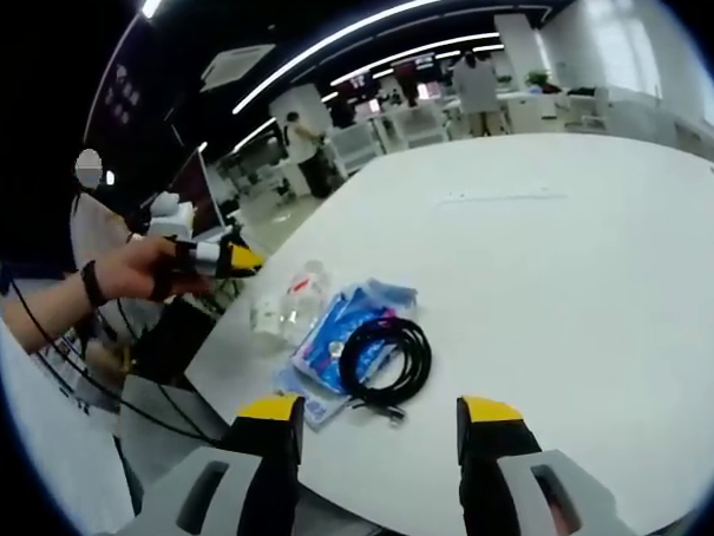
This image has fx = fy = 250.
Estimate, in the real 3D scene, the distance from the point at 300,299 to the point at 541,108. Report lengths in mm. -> approximately 3428 millimetres
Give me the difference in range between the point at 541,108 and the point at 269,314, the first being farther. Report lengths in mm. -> approximately 1563 millimetres
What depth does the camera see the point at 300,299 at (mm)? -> approximately 382 millimetres
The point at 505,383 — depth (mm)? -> approximately 198 millimetres
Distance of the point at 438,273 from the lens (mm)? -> approximately 364 millimetres
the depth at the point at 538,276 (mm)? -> approximately 271 millimetres
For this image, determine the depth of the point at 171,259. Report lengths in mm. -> approximately 270 millimetres
